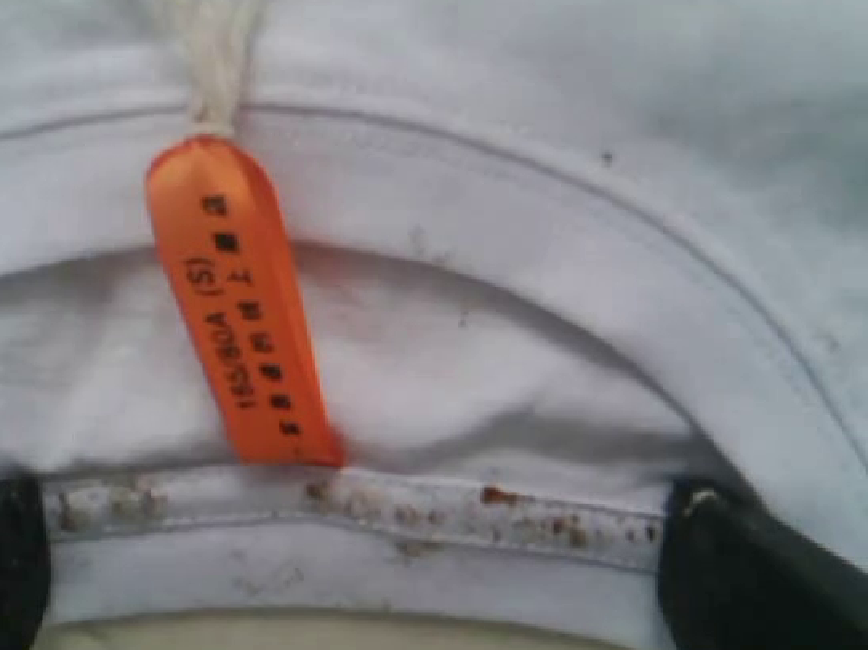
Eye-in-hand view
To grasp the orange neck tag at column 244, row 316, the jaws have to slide left.
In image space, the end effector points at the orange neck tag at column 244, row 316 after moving up.
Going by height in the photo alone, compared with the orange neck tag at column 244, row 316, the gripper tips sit lower.
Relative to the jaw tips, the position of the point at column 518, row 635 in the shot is lower.
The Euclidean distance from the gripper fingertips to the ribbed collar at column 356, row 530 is 0.005 metres.
